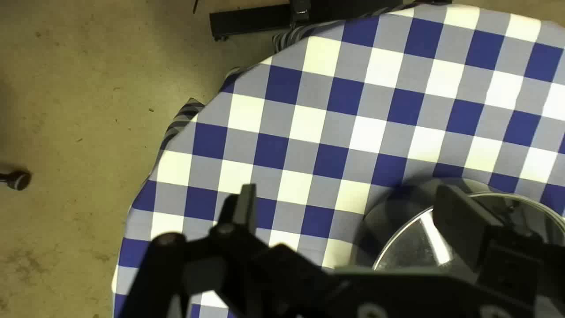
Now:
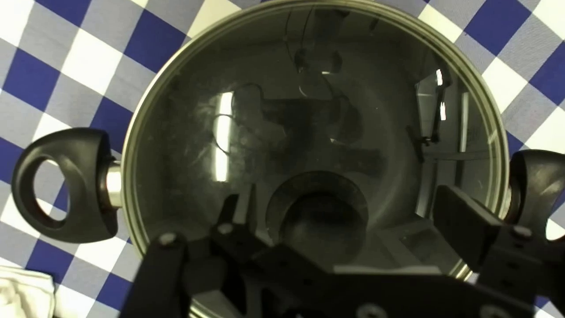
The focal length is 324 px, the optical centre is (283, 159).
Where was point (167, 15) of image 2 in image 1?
[326, 205]
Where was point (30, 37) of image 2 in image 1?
hidden
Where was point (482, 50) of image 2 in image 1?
[524, 148]
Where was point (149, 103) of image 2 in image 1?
hidden
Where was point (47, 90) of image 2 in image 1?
hidden
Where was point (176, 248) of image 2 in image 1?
on the gripper
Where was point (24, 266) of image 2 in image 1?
out of view
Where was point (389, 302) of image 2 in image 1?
on the gripper
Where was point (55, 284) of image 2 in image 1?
out of view
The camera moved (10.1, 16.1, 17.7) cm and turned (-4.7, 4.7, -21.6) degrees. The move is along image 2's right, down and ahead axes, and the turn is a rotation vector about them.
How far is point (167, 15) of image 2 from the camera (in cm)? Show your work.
In image 1: (326, 205)
Lens distortion: small
Corrected for the turn = (326, 205) rotated by (4.7, -4.7, 21.6) degrees = (285, 186)
Shift in y = 186 - 15 = 171 px
Pixels from centre = 186 - 159 = 27 px
Depth = (focal length * move down - pixels from centre * move ahead) / shift = (324 * 16.1 - 27 * 17.7) / 171 = (5216.4 - 477.9) / 171 = 4738.5 / 171 = 27.7 cm
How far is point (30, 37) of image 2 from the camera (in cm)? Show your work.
In image 1: hidden, so can't triangulate
Estimated depth ≈ 28.2 cm
